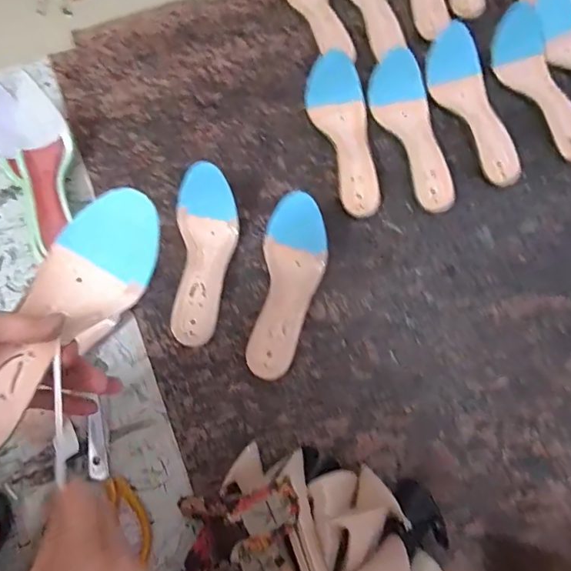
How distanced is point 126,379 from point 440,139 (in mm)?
533

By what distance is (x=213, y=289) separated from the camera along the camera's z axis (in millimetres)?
583

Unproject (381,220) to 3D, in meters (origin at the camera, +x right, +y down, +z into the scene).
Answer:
(0.118, -0.083, 0.650)

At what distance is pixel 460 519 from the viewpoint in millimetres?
532

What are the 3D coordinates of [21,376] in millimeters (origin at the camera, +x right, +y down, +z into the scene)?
(-192, 66, 308)

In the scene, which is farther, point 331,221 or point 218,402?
point 331,221

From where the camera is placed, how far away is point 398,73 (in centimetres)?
69.1

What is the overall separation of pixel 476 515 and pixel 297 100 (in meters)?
0.567

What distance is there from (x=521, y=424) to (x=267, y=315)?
31.9 centimetres

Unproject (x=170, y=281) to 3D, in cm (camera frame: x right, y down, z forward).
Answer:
(-15.2, -0.4, 58.7)

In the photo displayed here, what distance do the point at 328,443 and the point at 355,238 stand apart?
0.262 metres

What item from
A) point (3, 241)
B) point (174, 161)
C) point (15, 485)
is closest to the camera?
point (15, 485)

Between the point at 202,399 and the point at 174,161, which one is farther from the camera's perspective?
the point at 174,161

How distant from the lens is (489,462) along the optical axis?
21.97 inches

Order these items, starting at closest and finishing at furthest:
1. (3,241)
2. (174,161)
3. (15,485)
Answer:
(15,485) → (3,241) → (174,161)

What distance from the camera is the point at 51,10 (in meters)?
0.724

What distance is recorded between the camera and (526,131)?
2.352 feet

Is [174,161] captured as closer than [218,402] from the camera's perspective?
No

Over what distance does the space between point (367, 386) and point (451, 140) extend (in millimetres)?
364

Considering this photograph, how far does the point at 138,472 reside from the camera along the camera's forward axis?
19.97 inches

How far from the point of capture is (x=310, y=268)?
615mm

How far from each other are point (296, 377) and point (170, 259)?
218mm

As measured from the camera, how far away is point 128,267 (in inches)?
13.61
